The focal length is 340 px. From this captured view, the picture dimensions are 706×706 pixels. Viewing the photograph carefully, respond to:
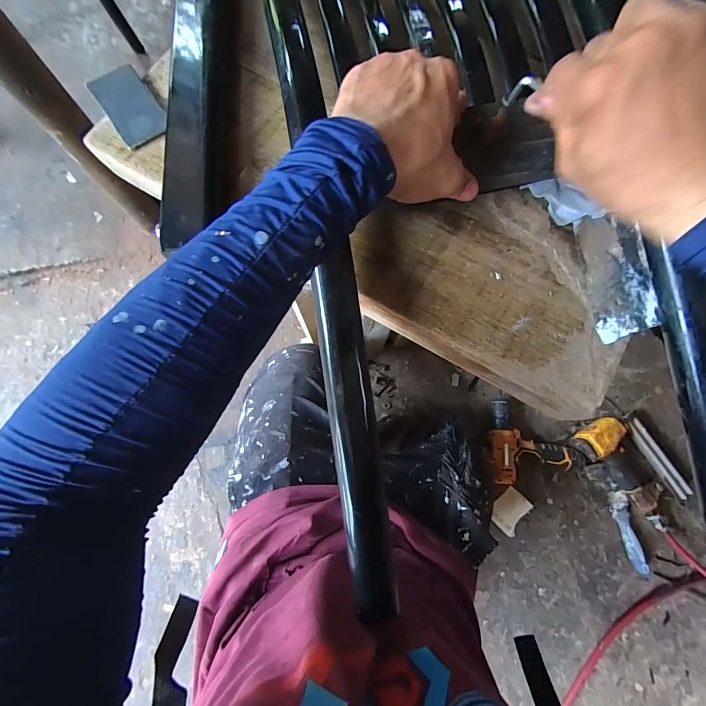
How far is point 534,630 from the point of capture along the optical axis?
69.0 cm

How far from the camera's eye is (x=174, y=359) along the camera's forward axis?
153mm

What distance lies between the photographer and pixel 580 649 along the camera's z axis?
69.1 centimetres

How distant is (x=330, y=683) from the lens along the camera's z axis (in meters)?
0.196

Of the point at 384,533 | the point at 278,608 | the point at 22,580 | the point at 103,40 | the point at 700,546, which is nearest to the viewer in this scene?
the point at 22,580

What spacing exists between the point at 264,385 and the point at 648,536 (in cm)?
88.6

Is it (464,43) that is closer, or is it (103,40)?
(464,43)

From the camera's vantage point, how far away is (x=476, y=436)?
0.789 meters

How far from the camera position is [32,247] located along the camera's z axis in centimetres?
87.1

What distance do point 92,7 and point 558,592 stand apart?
6.694ft

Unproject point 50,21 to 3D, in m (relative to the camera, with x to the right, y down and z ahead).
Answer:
(-0.948, -1.040, 1.056)

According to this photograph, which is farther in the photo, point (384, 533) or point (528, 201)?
point (528, 201)

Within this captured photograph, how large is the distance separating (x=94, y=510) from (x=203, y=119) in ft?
1.216

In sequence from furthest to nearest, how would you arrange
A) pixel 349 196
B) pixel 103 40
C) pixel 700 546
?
pixel 103 40 > pixel 700 546 > pixel 349 196

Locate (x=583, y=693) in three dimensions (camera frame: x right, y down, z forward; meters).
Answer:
(0.461, 0.681, 0.673)

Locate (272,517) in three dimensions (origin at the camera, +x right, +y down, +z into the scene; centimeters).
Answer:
(-10.5, 21.4, 43.9)

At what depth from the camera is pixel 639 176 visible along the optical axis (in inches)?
7.71

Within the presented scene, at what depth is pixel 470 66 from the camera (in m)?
0.359

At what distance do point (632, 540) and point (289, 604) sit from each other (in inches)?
30.88

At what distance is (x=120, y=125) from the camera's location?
372mm

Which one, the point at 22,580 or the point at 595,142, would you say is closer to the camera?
the point at 22,580

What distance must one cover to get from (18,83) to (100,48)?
79.9cm

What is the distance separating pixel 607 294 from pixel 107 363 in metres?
0.404
